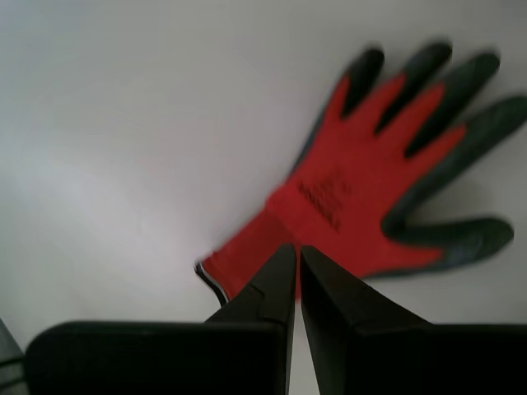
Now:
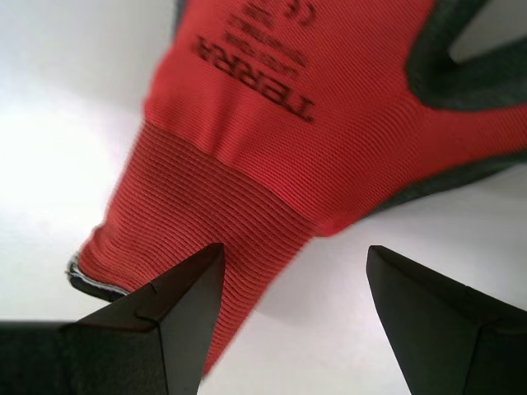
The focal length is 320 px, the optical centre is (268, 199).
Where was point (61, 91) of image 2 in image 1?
[218, 175]
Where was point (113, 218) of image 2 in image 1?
[230, 245]
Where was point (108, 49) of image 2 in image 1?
[252, 165]
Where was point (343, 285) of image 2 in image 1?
hidden
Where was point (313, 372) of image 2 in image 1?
[304, 376]
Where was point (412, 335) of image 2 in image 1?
on the gripper
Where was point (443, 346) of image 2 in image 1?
on the gripper
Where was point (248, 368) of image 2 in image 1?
hidden
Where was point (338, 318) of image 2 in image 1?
hidden
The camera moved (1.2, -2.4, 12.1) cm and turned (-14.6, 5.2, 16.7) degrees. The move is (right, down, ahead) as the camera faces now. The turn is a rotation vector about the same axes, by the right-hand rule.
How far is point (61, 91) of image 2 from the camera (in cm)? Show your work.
In image 1: (218, 175)
Lens distortion: small
With the camera's turn undone = (218, 175) rotated by (14.6, -5.2, -16.7) degrees = (167, 111)
Shift in x = 167 - 61 = 106 px
Pixels from centre = 167 - 268 = -101 px
Depth = (focal length * move right - pixels from centre * move ahead) / shift = (320 * 1.2 - (-101) * 12.1) / 106 = (384 - (-1222.1)) / 106 = 1606.1 / 106 = 15.2 cm
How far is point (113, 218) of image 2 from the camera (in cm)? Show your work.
In image 1: (230, 245)
Lens distortion: small
With the camera's turn undone = (230, 245) rotated by (14.6, -5.2, -16.7) degrees = (204, 177)
Shift in x = 204 - 113 = 91 px
Pixels from centre = 204 - 268 = -64 px
Depth = (focal length * move right - pixels from centre * move ahead) / shift = (320 * 1.2 - (-64) * 12.1) / 91 = (384 - (-774.4)) / 91 = 1158.4 / 91 = 12.7 cm
